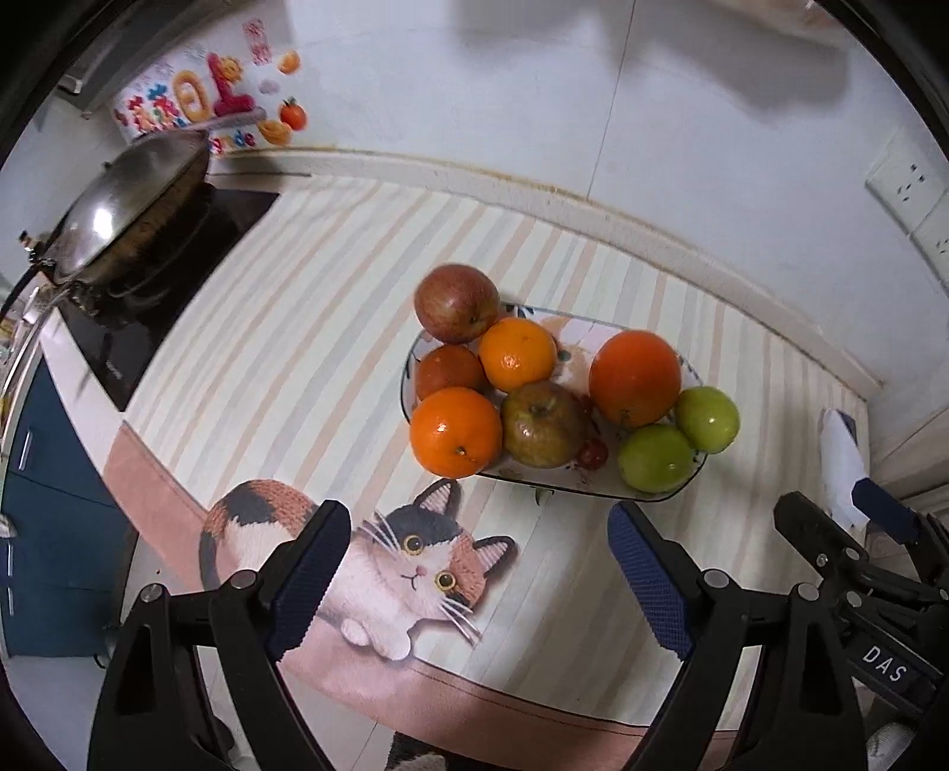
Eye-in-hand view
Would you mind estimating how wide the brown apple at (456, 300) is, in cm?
Somewhere near 6.2 centimeters.
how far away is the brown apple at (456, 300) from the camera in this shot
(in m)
0.257 meters, roughly.
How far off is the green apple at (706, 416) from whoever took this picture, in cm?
It's roughly 23.9 centimeters from the lens.
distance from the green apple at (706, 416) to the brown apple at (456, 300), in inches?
Best guess: 8.2 inches.
